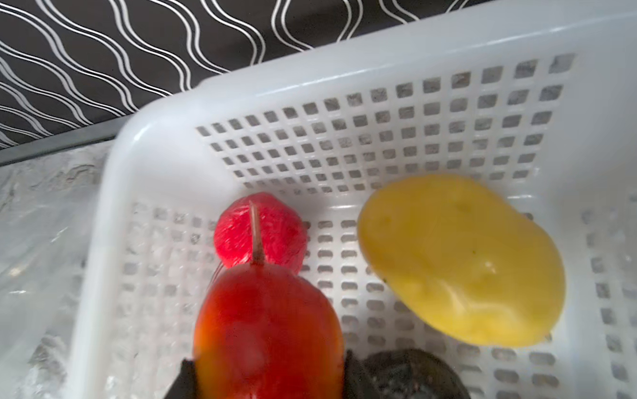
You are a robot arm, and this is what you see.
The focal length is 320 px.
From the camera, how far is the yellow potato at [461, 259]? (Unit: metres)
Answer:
Around 0.153 m.
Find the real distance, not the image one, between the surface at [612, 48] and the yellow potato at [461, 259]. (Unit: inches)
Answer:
Around 3.3 in.
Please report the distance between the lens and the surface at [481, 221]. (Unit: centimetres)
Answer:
Around 15.7 cm.
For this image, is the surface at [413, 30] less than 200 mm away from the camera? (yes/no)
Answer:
Yes.
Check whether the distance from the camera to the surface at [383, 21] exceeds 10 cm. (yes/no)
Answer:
Yes.
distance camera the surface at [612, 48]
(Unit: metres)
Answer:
Around 0.120 m.
